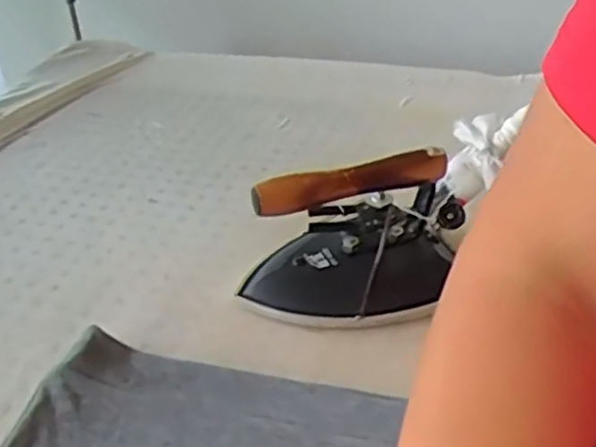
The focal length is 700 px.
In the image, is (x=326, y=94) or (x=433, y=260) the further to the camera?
(x=326, y=94)

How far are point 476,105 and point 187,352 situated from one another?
22.83 inches

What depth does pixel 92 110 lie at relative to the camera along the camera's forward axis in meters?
1.044

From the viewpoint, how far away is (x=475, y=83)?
97.6 centimetres

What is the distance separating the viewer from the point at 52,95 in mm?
1106

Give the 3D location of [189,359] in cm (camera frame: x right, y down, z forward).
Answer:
(-8.8, 11.1, 56.8)

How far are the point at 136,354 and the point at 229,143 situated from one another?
0.367 metres

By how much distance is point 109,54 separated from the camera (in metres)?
1.192

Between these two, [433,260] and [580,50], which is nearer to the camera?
[580,50]

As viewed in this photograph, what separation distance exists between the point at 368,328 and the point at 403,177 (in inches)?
5.27

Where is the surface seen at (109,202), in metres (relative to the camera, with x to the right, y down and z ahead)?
(-0.214, -0.023, 0.789)

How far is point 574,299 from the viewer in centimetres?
29.2

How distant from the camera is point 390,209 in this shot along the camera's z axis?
656 millimetres

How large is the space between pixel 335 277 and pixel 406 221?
94 mm

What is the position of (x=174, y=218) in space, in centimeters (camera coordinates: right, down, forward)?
(-13.6, -0.6, 76.9)

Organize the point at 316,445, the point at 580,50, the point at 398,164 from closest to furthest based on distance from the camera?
1. the point at 580,50
2. the point at 316,445
3. the point at 398,164

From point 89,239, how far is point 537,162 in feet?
1.827

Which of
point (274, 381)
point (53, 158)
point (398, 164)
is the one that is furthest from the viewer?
point (53, 158)

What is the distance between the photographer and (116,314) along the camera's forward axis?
24.82 inches

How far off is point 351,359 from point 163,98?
1.982ft

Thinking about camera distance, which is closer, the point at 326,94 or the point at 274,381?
the point at 274,381

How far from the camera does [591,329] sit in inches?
11.91

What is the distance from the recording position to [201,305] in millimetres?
641
